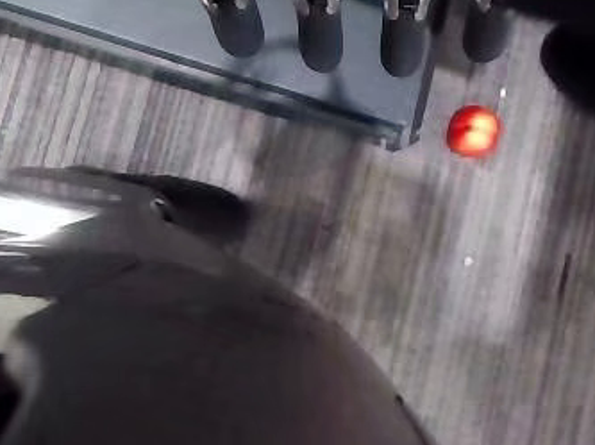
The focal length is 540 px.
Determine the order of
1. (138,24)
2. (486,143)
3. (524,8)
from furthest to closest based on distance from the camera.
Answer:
(486,143) → (138,24) → (524,8)

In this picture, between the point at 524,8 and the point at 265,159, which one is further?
the point at 265,159

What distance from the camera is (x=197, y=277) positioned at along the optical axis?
223mm

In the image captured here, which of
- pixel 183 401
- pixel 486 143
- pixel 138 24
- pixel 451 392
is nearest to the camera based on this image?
pixel 183 401

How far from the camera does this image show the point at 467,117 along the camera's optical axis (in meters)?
0.523

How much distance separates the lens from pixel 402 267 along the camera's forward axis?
560 mm

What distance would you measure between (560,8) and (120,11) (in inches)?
16.40

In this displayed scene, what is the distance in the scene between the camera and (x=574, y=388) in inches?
22.76

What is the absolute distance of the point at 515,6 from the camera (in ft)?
0.221

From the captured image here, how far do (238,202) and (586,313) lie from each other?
0.401m

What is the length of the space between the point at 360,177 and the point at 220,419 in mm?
450

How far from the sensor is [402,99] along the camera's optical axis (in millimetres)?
449

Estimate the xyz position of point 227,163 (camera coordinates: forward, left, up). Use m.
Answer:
(0.544, 0.066, 0.058)

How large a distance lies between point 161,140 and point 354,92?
0.650 ft

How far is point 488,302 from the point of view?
0.568m

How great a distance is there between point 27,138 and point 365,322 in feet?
1.184

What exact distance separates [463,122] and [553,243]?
0.579 feet

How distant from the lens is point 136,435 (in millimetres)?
111

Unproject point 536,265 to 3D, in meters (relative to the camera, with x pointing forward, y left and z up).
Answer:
(0.569, -0.264, -0.048)

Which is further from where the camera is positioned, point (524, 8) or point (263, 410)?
point (263, 410)

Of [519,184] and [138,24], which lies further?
[519,184]

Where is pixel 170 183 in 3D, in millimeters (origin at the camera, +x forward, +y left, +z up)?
(540, 118, 38)

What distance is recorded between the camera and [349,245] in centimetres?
55.6
